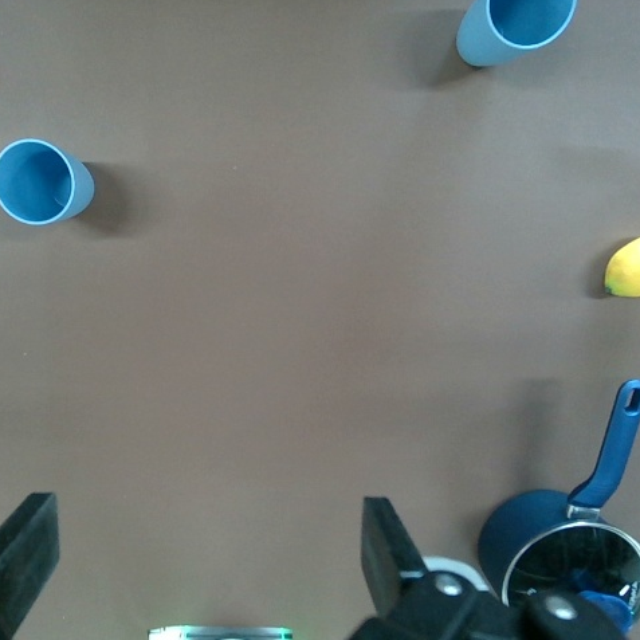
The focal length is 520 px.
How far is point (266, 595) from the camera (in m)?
0.699
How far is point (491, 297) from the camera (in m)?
0.610
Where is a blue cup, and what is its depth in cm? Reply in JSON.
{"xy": [494, 39], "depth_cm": 47.3}
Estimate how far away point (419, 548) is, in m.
0.681
